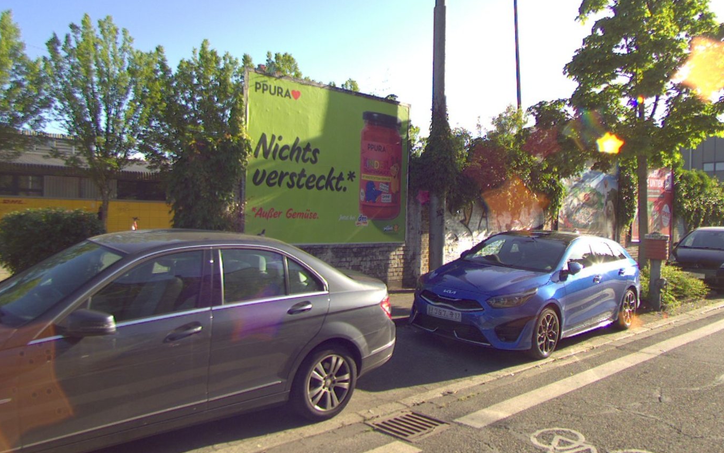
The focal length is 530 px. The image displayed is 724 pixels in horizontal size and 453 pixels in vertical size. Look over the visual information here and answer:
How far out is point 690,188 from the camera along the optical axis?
2035cm

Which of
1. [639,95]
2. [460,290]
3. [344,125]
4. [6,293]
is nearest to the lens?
[6,293]

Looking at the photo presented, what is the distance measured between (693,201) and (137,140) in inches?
918

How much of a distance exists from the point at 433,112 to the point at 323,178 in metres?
2.82

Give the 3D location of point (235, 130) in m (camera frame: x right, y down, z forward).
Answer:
(-1.91, -1.39, 7.81)

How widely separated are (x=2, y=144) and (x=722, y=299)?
986 inches

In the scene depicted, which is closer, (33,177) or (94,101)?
(94,101)

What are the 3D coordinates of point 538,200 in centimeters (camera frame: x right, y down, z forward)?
(449, -64, 1352)

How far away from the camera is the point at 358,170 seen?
374 inches

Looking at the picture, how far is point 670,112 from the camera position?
11.0m

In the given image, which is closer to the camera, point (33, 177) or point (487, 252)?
point (487, 252)

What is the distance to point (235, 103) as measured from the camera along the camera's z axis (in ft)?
25.6

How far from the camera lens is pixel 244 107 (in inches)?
311

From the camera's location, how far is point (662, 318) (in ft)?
29.3

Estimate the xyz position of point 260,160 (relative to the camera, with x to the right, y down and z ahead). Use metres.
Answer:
(-1.59, -0.99, 8.17)

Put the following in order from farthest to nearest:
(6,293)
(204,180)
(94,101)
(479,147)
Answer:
(94,101), (479,147), (204,180), (6,293)

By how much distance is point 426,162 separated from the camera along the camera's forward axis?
33.9 feet

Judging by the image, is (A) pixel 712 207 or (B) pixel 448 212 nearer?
(B) pixel 448 212

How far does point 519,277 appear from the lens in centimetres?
646

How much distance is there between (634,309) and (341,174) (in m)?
5.13

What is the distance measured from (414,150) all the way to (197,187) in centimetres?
462

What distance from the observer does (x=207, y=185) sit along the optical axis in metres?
7.43

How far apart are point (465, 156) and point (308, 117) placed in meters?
4.15
